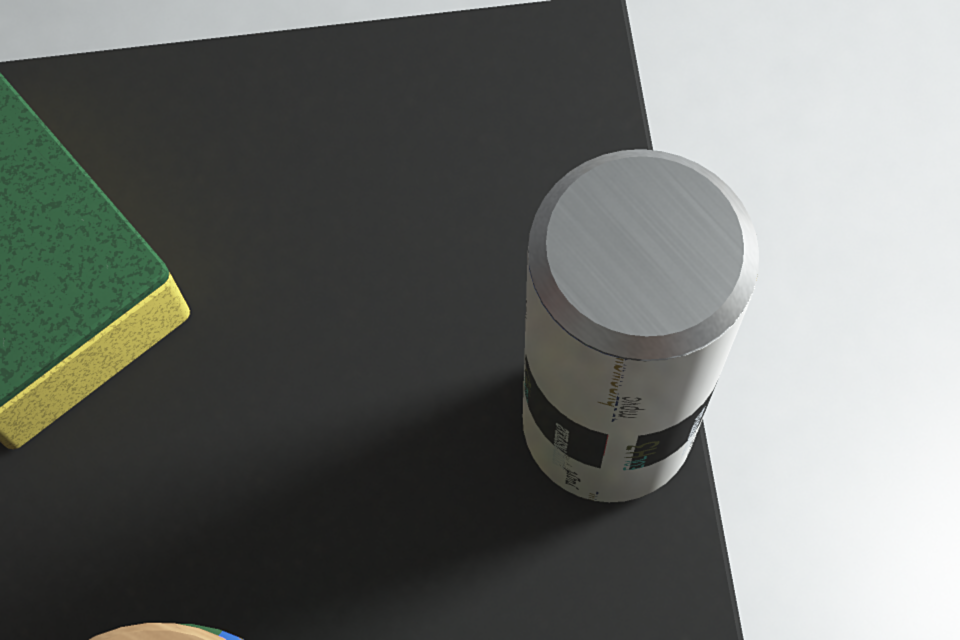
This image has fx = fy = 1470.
1. Answer this for the image: the spot at pixel x=786, y=123 closer to the camera than the can at x=630, y=318? Return JSON.
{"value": false}
2. What's the camera depth reading for the spot at pixel x=551, y=437? Measure in cm. Return JSON.
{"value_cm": 41.0}
3. Distance of the spot at pixel x=674, y=418 relative to the can at x=630, y=318? Measure in cm. Return JSON.
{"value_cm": 5.7}
